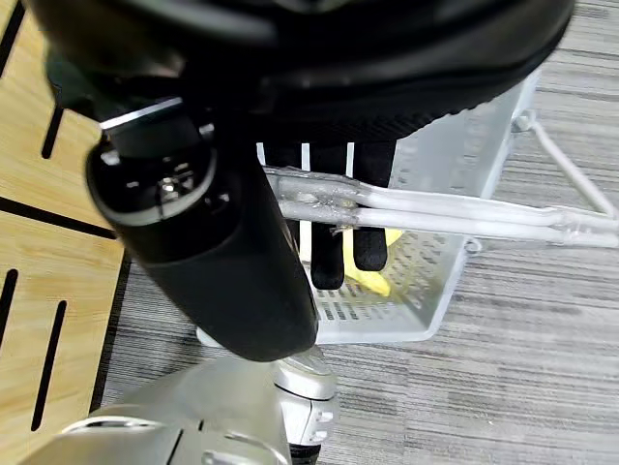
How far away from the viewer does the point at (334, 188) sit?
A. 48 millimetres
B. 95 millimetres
B
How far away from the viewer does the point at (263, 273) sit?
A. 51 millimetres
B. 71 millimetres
B
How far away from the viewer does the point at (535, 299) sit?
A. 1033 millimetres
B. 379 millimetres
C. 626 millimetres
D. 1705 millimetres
C
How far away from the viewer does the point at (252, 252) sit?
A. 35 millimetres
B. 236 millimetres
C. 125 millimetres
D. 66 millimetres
D
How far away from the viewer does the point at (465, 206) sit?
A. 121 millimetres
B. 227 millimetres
A
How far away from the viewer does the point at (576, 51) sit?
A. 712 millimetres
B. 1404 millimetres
A
